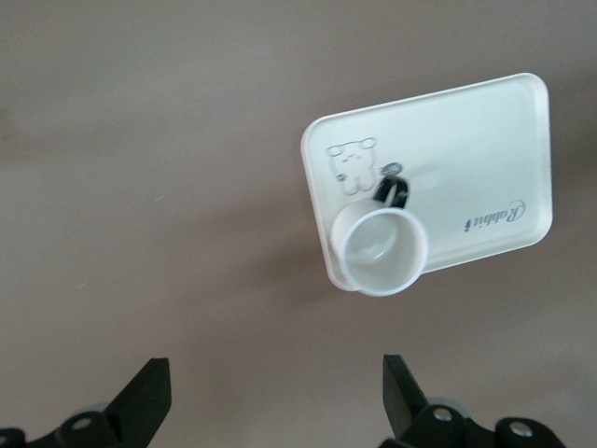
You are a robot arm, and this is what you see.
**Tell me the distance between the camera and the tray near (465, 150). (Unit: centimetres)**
~44.9 centimetres

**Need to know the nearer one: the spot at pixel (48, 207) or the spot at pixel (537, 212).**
The spot at pixel (48, 207)

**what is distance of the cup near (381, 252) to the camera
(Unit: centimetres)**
~46.7 centimetres

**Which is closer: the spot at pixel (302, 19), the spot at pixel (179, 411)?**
The spot at pixel (302, 19)

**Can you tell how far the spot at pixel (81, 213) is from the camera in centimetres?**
~41.5 centimetres

